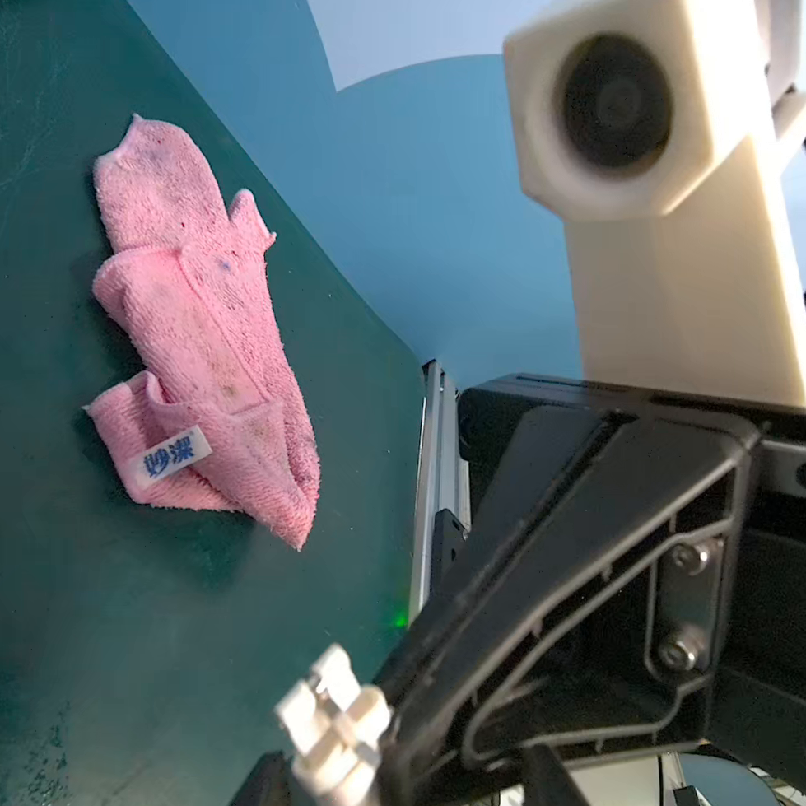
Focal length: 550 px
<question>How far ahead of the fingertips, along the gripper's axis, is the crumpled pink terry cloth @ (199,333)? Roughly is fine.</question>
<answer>Along where the gripper points, the separation between its tips and the crumpled pink terry cloth is 21 centimeters.</answer>
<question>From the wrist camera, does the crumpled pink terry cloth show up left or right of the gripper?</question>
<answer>Measured against the claw, the crumpled pink terry cloth lies left.</answer>
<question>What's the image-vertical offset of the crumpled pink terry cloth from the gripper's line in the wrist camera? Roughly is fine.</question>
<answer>The gripper's vertical error to the crumpled pink terry cloth, expressed in its own frame, is 1 centimeter up.</answer>
